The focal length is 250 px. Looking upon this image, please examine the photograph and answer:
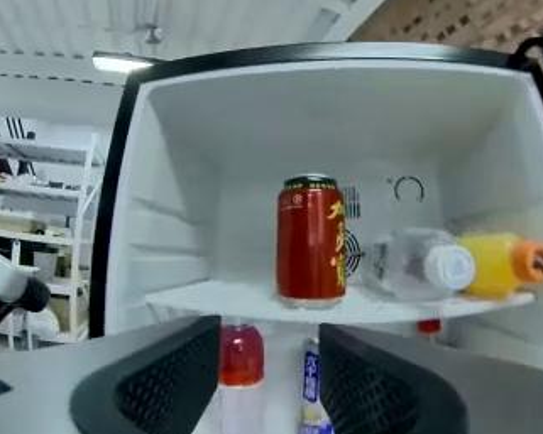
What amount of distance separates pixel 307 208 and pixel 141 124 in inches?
6.91

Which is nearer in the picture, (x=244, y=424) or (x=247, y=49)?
(x=247, y=49)

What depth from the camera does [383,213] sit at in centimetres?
36.9

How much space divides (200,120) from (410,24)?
1.398 metres

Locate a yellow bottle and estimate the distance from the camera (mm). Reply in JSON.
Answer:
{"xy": [503, 262], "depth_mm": 161}

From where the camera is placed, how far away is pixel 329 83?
0.214 m

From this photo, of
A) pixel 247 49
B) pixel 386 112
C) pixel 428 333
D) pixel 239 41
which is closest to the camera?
pixel 247 49

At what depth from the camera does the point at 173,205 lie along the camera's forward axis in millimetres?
277

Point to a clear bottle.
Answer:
[416, 262]

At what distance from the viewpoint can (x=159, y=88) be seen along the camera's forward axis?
223mm

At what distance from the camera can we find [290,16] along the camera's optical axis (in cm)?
171.1

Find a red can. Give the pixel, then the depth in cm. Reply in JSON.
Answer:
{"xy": [312, 240], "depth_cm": 21.9}

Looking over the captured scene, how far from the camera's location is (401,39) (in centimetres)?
106.7

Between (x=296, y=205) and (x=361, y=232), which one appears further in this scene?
(x=361, y=232)

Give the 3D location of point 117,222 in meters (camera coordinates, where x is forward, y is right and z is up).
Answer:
(0.202, -0.132, -0.006)

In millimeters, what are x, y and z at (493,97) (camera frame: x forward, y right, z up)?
(193, 228, 119)

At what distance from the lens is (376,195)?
0.376m

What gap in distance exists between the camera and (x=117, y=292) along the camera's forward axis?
19.6cm

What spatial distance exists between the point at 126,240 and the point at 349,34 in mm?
1910

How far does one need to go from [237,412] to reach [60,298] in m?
2.841
